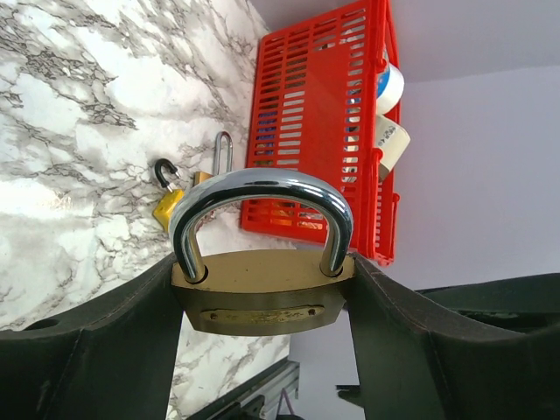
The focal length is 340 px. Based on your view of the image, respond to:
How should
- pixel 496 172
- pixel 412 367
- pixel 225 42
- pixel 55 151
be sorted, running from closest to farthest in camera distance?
pixel 412 367 < pixel 55 151 < pixel 225 42 < pixel 496 172

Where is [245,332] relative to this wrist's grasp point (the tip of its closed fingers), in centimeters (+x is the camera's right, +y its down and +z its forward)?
(-0.7, 2.3, -2.7)

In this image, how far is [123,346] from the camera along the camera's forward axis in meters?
0.082

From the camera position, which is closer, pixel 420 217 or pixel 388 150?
pixel 388 150

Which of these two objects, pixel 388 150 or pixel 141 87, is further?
pixel 388 150

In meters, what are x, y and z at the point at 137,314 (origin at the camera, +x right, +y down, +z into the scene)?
(-0.038, 0.026, 0.090)

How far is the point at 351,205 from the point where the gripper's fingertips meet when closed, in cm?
37.5

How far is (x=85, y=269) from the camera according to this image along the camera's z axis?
1.110 feet

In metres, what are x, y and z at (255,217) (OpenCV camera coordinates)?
(-0.048, 0.006, 0.598)

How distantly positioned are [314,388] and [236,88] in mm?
741

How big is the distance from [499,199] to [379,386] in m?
0.806

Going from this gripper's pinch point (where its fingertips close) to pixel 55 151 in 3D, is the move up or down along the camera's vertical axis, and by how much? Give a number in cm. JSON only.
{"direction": "up", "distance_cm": 7.5}

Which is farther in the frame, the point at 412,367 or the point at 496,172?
the point at 496,172

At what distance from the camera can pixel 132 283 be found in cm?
10.5

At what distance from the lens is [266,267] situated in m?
0.122

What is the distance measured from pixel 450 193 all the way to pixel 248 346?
563mm

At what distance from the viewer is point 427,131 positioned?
0.829m

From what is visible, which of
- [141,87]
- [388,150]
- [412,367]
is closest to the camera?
[412,367]

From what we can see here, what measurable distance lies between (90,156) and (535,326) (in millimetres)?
382

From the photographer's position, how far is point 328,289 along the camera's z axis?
11.8 centimetres

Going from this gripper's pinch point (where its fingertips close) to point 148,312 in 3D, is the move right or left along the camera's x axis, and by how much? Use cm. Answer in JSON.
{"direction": "left", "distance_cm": 3.2}

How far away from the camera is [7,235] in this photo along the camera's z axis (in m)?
0.274

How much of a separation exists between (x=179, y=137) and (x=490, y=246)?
683 millimetres

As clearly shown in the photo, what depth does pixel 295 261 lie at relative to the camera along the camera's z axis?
12.6 cm

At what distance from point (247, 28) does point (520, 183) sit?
653 millimetres

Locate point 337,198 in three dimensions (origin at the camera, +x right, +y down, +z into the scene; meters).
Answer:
(0.015, -0.004, 0.093)

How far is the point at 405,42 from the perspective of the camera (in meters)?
0.717
